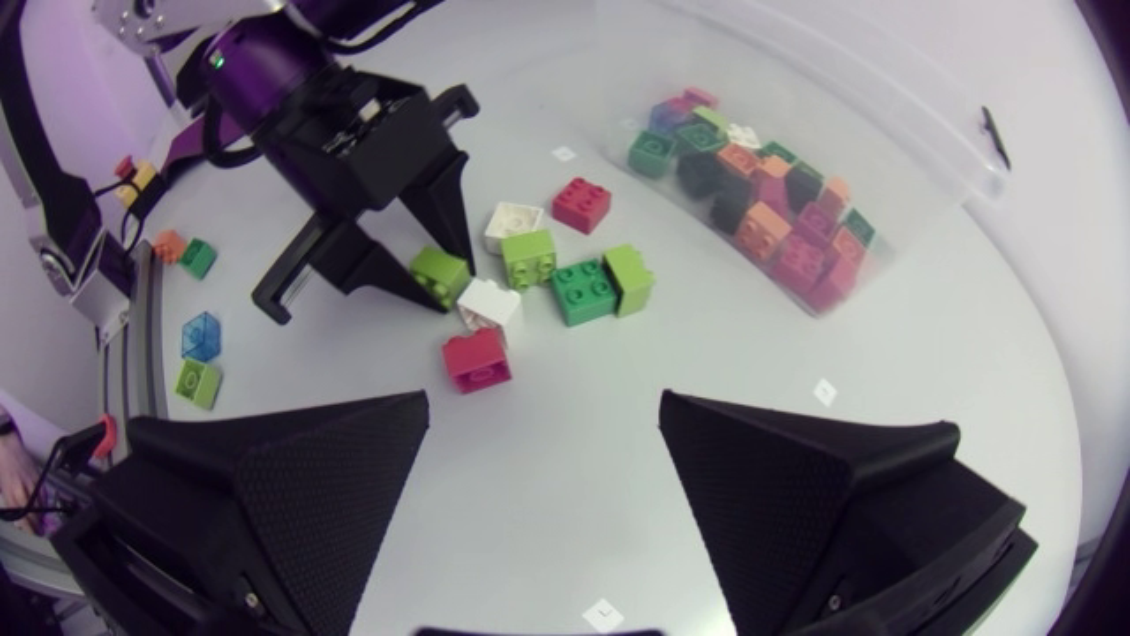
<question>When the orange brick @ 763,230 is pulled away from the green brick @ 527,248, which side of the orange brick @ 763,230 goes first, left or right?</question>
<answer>right</answer>
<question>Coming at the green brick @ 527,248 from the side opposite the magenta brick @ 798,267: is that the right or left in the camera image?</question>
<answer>left</answer>
